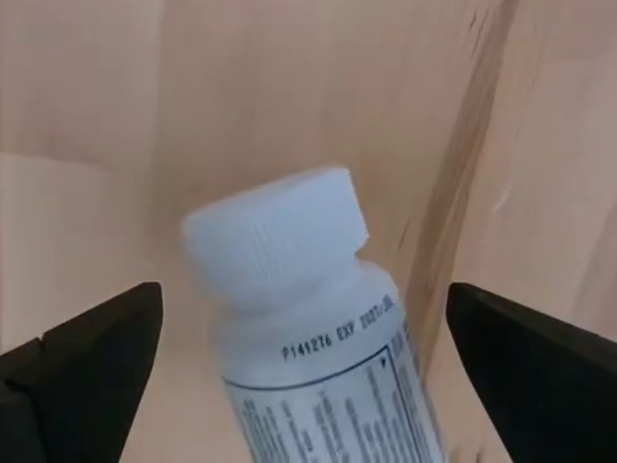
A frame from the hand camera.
I'm trying to aim at the small white bottle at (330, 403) — tell me the sideways and up/down shift. [cm] Use signs: + is right and up. +0.3, -1.2
Left/right offset of the ribbed white cap with respect to the end effector? [cm] Count right as positive. -0.8
vertical distance from gripper axis to the ribbed white cap (gripper frame)? [cm] Positive means up. +2.2
